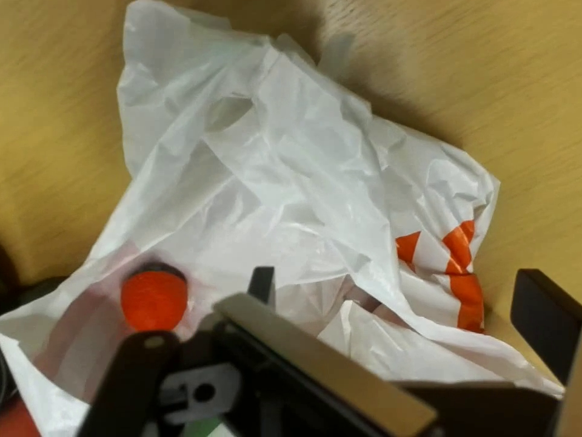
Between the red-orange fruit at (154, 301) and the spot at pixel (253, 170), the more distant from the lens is the red-orange fruit at (154, 301).
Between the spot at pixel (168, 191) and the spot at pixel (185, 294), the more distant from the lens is the spot at pixel (185, 294).
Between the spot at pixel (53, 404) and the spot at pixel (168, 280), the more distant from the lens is the spot at pixel (168, 280).
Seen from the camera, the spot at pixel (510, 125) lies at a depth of eleven inches.
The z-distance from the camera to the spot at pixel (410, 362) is twelve inches.
